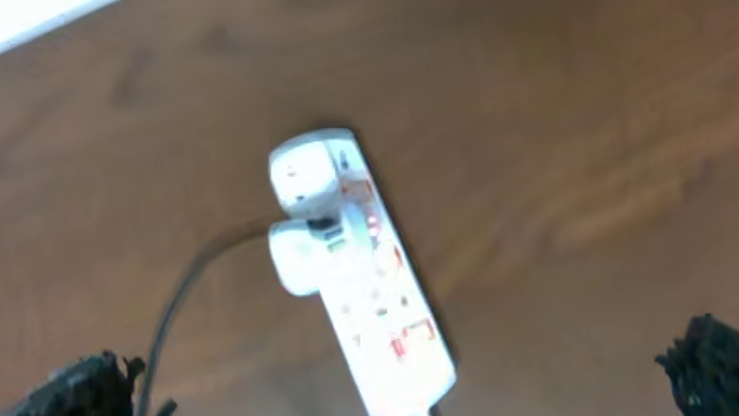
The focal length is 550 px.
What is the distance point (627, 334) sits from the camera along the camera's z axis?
38.2cm

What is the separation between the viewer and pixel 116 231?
45.0 centimetres

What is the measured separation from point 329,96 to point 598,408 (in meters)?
0.304

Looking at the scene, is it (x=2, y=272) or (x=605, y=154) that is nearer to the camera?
(x=605, y=154)

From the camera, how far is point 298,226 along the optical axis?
0.366m

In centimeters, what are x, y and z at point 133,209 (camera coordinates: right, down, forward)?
(-19.2, 0.1, 45.1)

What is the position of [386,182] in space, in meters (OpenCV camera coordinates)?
(0.013, -0.020, 0.426)

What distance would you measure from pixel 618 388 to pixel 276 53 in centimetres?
36.5

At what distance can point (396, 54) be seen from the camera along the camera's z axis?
0.442 m

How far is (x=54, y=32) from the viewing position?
0.490 metres

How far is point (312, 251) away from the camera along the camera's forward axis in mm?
364

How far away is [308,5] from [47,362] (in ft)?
1.172

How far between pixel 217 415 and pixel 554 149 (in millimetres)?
322

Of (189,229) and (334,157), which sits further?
(189,229)

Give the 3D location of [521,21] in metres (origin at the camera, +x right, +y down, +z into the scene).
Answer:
(0.123, -0.151, 0.432)

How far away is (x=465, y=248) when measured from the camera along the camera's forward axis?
0.410m

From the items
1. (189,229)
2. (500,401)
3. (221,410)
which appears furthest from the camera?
(189,229)

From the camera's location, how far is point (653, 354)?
0.377 meters

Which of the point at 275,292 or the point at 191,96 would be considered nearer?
the point at 275,292

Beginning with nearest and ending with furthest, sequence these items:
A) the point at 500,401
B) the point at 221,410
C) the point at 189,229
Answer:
the point at 500,401 → the point at 221,410 → the point at 189,229

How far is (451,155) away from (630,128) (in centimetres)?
13.6

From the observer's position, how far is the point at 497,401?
387 mm

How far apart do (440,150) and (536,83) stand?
0.304 feet
